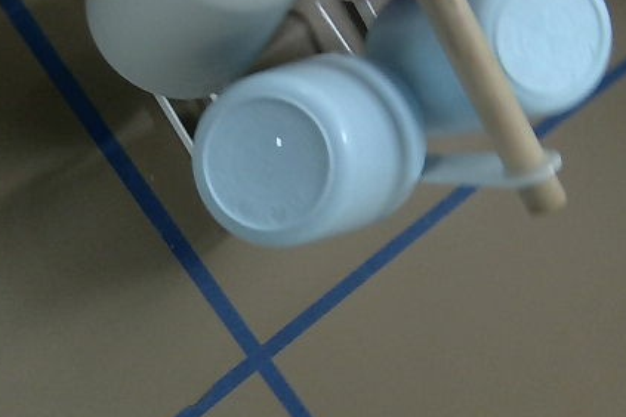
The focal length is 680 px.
Query: Not the length, the width: how wide is the light-blue cup at (310,150)?
Result: 0.06 meters
Query: Estimate the camera's range to the light-blue cup at (310,150).
Result: 0.22 meters
